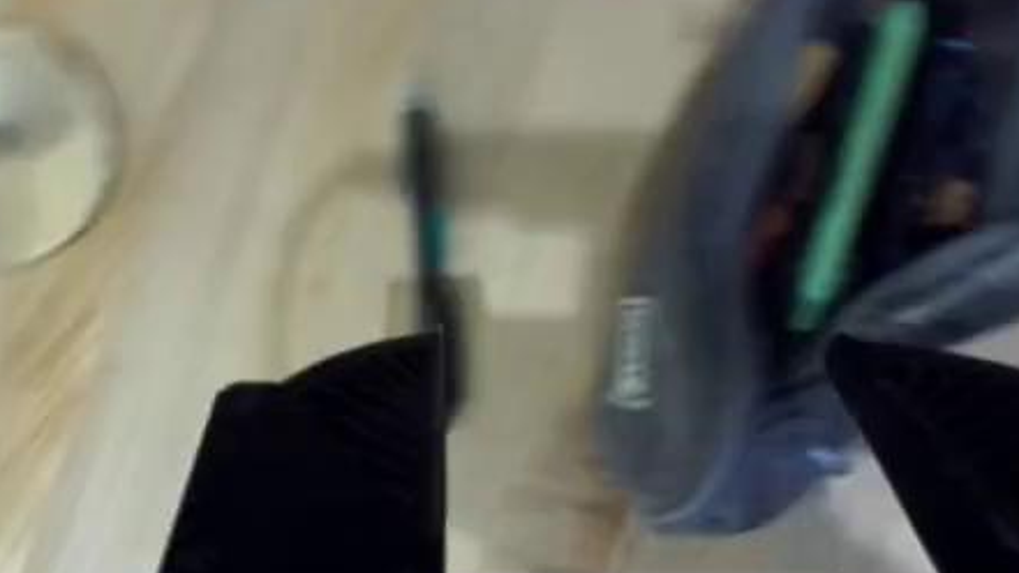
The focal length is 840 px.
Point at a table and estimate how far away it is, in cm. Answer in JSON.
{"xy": [181, 350], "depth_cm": 35.5}
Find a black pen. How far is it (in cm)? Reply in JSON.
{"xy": [428, 243], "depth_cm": 33.1}
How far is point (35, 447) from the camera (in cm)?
36.8
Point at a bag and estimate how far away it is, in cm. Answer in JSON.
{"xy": [1010, 139], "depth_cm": 26.7}
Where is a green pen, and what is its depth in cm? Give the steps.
Location: (867, 144)
Opposite edges: (803, 332), (911, 0)
Size in the image = √((911 − 803)² + (332 − 0)²) = 349 px
Physical size ≈ 11.2 cm
Depth = focal length × physical size / size in the image = 840 × 11.2 / 349 = 27.0 cm
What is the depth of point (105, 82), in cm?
35.6
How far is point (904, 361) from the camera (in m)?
0.20
